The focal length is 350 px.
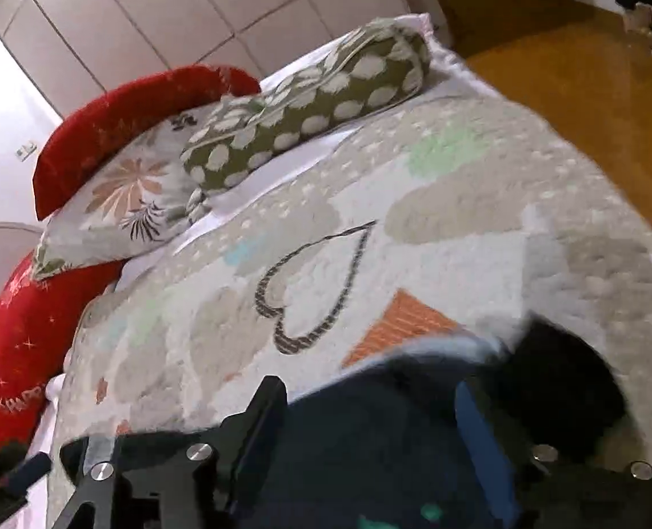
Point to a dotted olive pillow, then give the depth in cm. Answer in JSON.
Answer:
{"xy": [312, 97], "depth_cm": 46.1}

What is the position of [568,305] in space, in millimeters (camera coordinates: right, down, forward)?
(138, 22, 165)

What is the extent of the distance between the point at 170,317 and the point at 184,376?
0.343 feet

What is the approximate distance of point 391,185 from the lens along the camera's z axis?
1.068ft

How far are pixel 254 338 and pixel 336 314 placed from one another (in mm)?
88

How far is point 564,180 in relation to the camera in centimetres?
23.2

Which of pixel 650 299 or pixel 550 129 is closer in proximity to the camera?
pixel 650 299

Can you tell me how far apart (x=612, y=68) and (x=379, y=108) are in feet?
5.240

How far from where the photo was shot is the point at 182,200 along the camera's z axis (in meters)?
0.609

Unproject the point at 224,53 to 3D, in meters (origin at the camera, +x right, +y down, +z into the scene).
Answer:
(-0.606, -1.194, 1.669)

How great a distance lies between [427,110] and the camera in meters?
0.378

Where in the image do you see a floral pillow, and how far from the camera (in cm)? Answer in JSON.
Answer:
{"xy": [118, 195], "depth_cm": 59.1}

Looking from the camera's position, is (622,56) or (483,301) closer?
(483,301)

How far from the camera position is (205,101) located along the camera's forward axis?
76.3 cm

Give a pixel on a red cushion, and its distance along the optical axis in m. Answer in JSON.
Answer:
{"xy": [107, 114], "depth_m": 0.597}

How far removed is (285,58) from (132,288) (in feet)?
5.471

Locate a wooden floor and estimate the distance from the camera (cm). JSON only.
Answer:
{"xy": [631, 125], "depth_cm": 83.6}

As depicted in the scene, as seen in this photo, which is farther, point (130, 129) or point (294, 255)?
point (130, 129)

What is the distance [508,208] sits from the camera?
232 millimetres

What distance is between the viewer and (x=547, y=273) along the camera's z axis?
0.183 m

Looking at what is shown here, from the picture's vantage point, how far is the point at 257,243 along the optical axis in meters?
0.398
